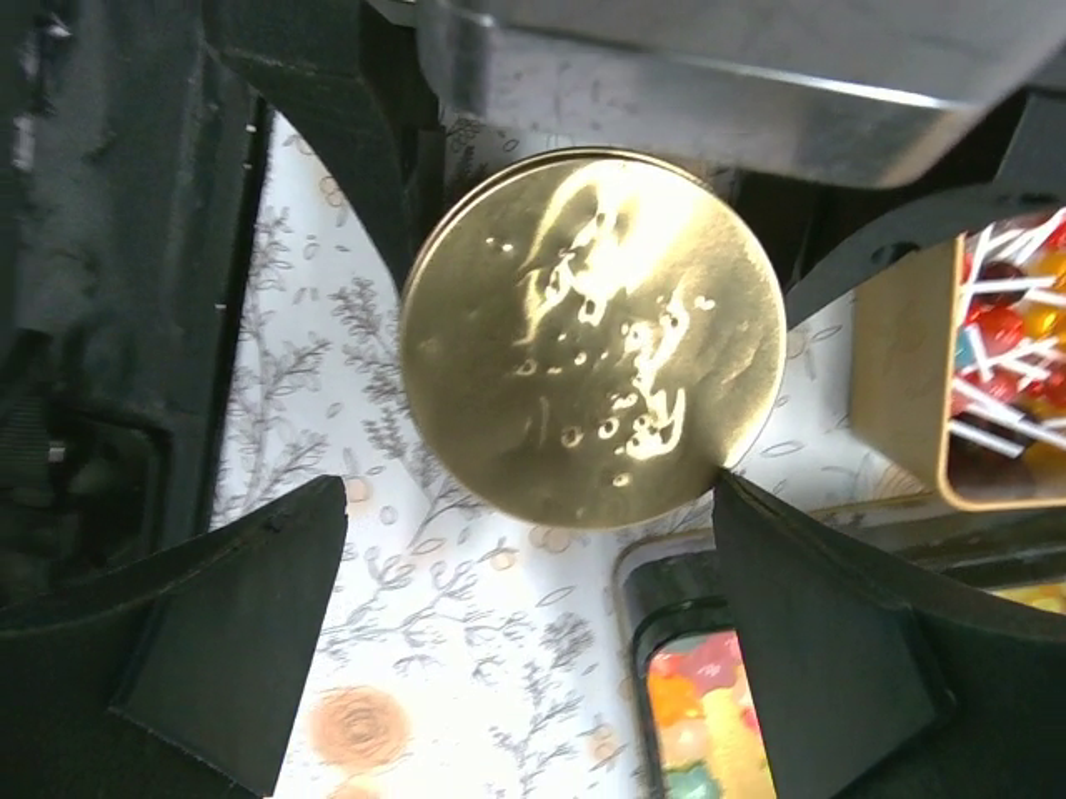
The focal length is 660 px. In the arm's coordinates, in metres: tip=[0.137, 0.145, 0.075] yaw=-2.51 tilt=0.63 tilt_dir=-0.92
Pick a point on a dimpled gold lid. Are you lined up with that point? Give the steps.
Dimpled gold lid: at (593, 320)
Spot straight below the gripper: (527, 491)
Gap right in the image ≈ 0.013 m
Gap up in the image ≈ 0.039 m
Image right, in the arm's axes = (cos(yaw), sin(yaw)) = (cos(-2.51), sin(-2.51)) = (-0.807, -0.590)
Image up, in the arm's axes = (-sin(yaw), cos(yaw)) = (0.590, -0.807)
Move = gap right * image right + gap up * image up = 0.013 * (-0.807, -0.590) + 0.039 * (0.590, -0.807) = (0.013, -0.039) m
Target = tip + move = (0.137, 0.145) + (0.013, -0.039) = (0.150, 0.106) m
Distance to move = sqrt(0.013^2 + (-0.039)^2) = 0.041 m
Lined up (within 0.02 m)? 0.041 >= 0.02, so no
